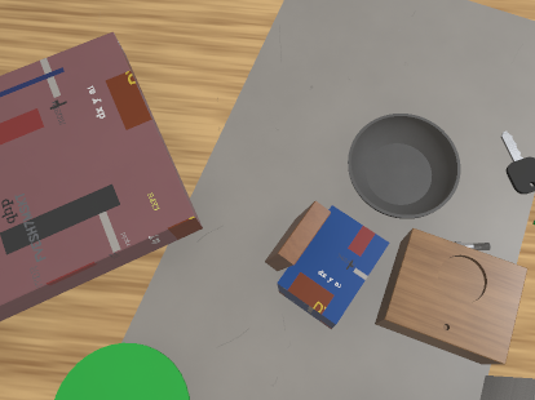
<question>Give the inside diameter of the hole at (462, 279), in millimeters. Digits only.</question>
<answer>33</answer>
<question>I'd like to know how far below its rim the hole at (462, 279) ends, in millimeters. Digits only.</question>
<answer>5</answer>
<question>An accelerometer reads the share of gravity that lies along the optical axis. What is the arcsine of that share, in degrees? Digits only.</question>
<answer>72</answer>
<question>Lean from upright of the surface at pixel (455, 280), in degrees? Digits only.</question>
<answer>90</answer>
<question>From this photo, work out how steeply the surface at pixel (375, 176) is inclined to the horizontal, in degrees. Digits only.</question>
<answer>0</answer>
